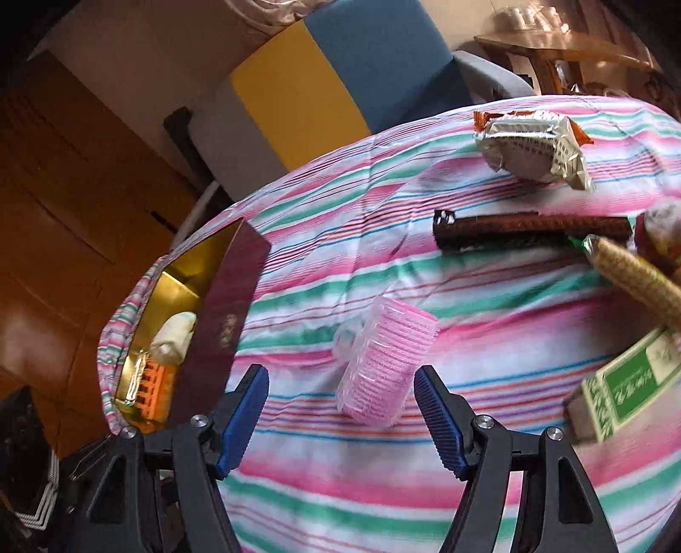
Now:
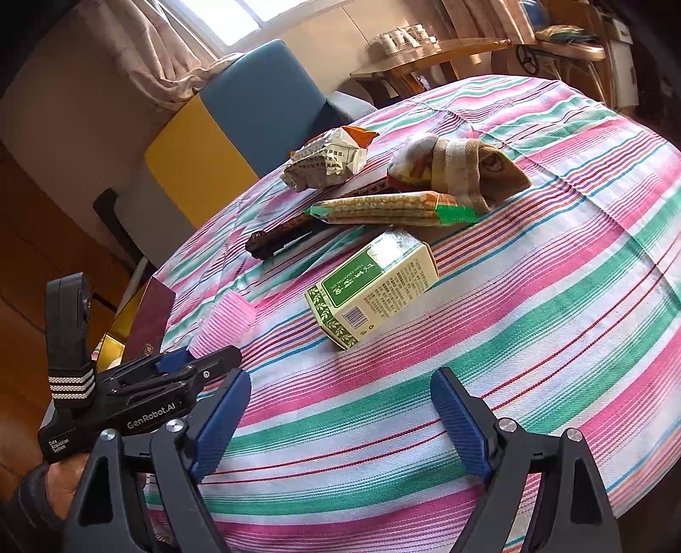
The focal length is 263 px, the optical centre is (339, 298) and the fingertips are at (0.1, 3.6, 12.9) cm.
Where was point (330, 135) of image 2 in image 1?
[552, 120]
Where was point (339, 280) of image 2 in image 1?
[621, 381]
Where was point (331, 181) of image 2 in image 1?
[545, 179]
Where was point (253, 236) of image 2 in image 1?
[441, 217]
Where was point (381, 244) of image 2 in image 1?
[655, 348]
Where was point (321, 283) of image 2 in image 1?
[602, 376]
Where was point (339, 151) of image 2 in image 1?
[566, 148]
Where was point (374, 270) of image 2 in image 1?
[651, 384]
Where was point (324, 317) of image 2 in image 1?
[605, 432]
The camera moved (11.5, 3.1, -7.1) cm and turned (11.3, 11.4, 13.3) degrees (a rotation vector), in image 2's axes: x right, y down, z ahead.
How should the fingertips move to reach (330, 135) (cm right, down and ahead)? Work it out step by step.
Same point in image 1: (552, 120)
Lens distortion: too large to triangulate
Depth ≈ 23.9 cm
Right of the camera ≈ -1.0 cm
Down from the camera ≈ -17.4 cm
Offset = (right, down, depth) - fingertips = (-1.0, -17.4, 23.9) - (0.1, 3.6, 12.9) = (-1.1, -21.0, 11.0) cm
Would the fingertips close on that exact spot? no
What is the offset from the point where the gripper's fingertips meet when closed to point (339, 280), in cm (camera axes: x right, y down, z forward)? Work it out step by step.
Same point in image 1: (621, 381)
Lens distortion: too large to triangulate
Depth ≈ 14.5 cm
Right of the camera = (x - centre x) × depth / focal length = (339 - 339) × 14.5 / 263 = 0.0 cm
Down from the camera = (y - centre y) × depth / focal length = (280 - 298) × 14.5 / 263 = -1.0 cm
Offset = (right, down, depth) - fingertips = (0.0, -1.0, 14.5) - (0.1, 3.6, 12.9) = (-0.1, -4.6, 1.6) cm
Would the fingertips close on that exact spot? no
